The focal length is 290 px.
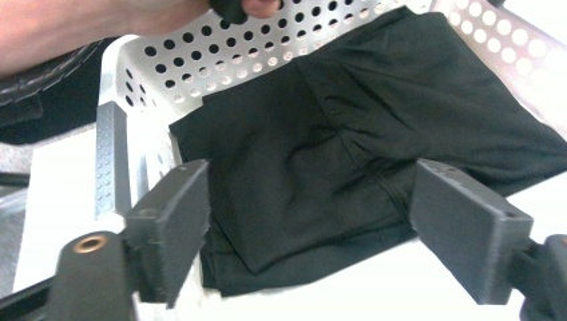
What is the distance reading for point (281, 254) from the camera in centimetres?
16.9

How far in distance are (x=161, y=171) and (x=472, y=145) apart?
20.3 centimetres

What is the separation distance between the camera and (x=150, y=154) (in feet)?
0.63

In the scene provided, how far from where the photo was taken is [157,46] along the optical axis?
8.73 inches

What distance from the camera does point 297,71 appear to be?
24.7 cm

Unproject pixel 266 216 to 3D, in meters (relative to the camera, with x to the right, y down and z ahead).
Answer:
(-0.010, 0.035, 0.187)

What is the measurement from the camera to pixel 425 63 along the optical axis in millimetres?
224

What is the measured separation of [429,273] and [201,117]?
0.653 feet

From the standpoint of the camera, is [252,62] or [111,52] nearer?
[111,52]

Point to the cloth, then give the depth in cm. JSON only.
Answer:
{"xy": [348, 141], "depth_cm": 20.7}

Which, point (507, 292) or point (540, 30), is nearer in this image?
point (507, 292)

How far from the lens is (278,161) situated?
0.21 meters

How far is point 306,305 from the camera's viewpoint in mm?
169

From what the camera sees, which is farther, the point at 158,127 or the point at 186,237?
the point at 158,127

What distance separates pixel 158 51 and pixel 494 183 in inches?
9.72

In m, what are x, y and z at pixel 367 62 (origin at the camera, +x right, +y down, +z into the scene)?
(0.069, -0.080, 0.234)

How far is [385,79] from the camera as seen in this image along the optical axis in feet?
0.72

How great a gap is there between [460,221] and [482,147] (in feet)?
0.42
